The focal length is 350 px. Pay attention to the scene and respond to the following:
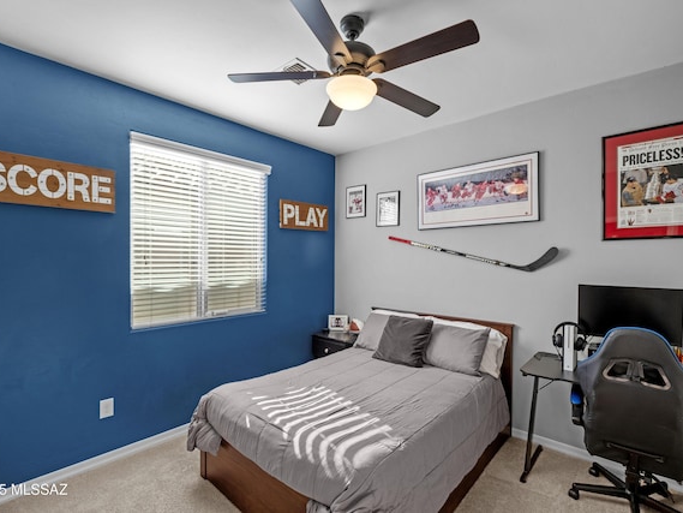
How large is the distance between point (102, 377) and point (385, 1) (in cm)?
294

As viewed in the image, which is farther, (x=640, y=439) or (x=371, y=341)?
(x=371, y=341)

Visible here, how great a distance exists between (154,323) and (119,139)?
141cm

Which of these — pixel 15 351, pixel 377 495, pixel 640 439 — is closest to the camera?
pixel 377 495

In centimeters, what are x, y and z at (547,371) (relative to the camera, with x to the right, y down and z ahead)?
(137, 76, 232)

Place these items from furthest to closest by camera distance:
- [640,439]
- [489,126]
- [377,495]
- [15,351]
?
[489,126]
[15,351]
[640,439]
[377,495]

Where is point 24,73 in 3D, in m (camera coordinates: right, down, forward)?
(-1.96, -1.13, 2.22)

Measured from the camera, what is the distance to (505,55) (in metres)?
2.19

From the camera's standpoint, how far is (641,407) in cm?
174

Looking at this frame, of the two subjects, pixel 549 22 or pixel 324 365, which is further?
pixel 324 365

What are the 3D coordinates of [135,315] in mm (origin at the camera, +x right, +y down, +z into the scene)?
(-1569, 448, 2710)

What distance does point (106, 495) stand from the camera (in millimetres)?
2154

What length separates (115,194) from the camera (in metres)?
2.57

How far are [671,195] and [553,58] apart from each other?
3.84 feet

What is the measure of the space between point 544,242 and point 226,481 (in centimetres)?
280

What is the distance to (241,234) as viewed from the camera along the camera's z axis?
11.2ft

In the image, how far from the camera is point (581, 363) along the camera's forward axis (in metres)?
2.01

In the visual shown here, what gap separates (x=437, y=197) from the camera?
3380 mm

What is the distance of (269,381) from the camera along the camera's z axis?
97.1 inches

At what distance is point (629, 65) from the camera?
7.45ft

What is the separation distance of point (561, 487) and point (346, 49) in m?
2.85

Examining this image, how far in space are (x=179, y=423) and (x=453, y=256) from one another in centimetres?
276

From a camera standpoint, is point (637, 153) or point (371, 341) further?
point (371, 341)
